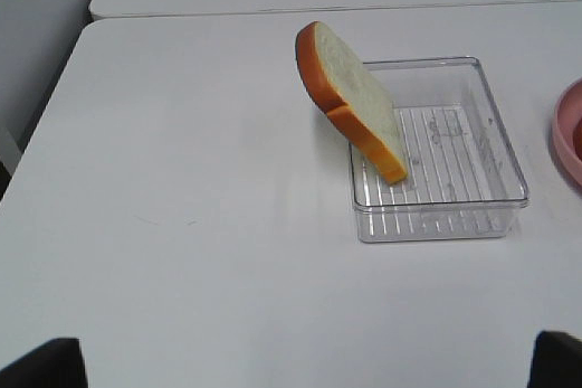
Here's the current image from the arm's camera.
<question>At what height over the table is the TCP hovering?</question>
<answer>Approximately 24.3cm</answer>
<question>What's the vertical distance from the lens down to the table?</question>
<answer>Approximately 35.5cm</answer>
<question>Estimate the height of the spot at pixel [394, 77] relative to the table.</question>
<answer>Approximately 3.4cm</answer>
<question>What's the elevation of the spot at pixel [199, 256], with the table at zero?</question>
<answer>Approximately 0.0cm</answer>
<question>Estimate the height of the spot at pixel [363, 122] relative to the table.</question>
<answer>Approximately 7.1cm</answer>
